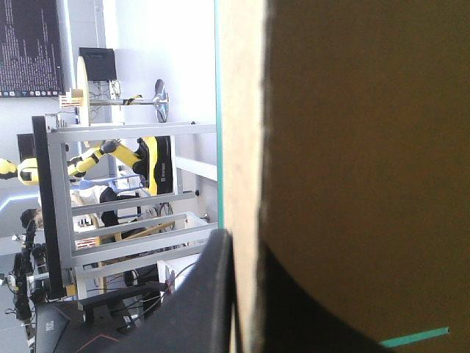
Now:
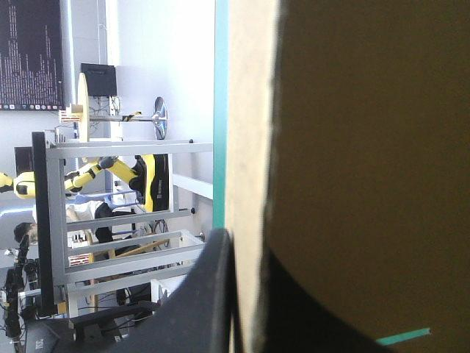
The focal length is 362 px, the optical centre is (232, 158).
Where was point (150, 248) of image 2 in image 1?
[156, 231]
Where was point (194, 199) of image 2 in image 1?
[198, 181]
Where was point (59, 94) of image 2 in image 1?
[58, 79]
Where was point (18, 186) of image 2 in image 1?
[22, 172]
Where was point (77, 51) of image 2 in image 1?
[75, 35]
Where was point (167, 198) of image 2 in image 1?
[171, 181]
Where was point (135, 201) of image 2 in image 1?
[139, 185]
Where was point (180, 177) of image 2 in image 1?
[183, 160]
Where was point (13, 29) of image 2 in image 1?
[9, 14]
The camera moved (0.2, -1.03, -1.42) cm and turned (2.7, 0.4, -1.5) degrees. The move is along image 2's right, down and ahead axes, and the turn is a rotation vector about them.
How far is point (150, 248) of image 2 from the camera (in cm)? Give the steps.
Same point in image 1: (156, 231)
Lens distortion: small
With the camera's turn undone = (156, 231) rotated by (-2.7, -0.4, 1.5) degrees = (150, 247)
Shift in y = 247 - 248 = -1 px, too small to triangulate
Depth ≈ 256.5 cm
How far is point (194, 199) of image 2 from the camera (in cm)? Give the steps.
Same point in image 1: (198, 181)
Lens distortion: small
With the camera's turn undone = (198, 181) rotated by (-2.7, -0.4, 1.5) degrees = (194, 197)
Shift in y = 197 - 199 = -2 px, too small to triangulate
Depth ≈ 232.6 cm
